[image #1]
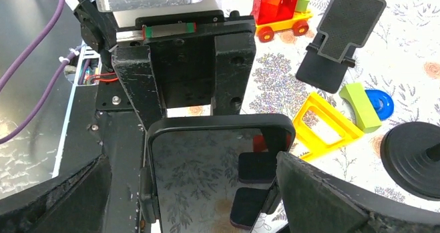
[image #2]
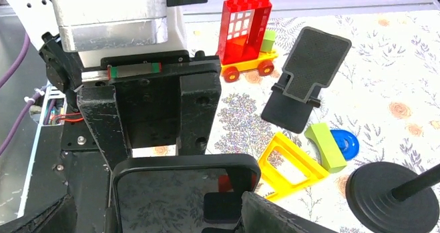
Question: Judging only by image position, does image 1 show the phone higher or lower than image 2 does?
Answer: Higher.

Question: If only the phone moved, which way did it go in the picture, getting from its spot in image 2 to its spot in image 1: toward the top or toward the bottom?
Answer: Toward the top.

